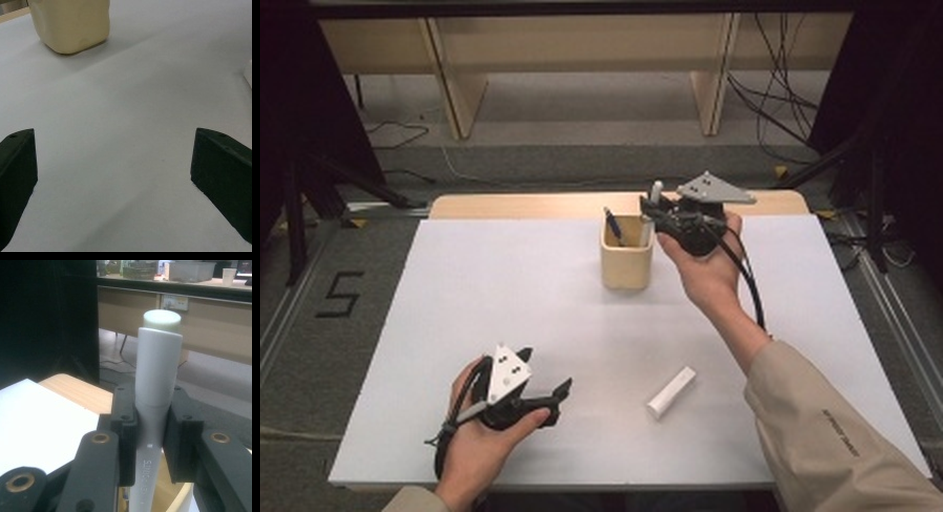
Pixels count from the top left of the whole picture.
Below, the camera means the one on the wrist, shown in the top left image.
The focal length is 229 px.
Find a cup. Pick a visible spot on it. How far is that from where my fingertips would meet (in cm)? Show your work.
Where the fingertips would meet: pixel (115, 141), depth ≈ 11.4 cm
Cup: pixel (71, 24), depth ≈ 26.1 cm
Forward = object depth - fingertip depth = 26.1 - 11.4 = 14.7 cm
Right of the fingertips ≈ -3.7 cm
Down from the fingertips ≈ -12.4 cm
Straight-line distance = √(forward² + right² + down²) = √(14.7² + (-3.7)² + (-12.4)²) = 19.6 cm
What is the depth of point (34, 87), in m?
0.26
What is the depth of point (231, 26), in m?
0.32
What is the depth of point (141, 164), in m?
0.18
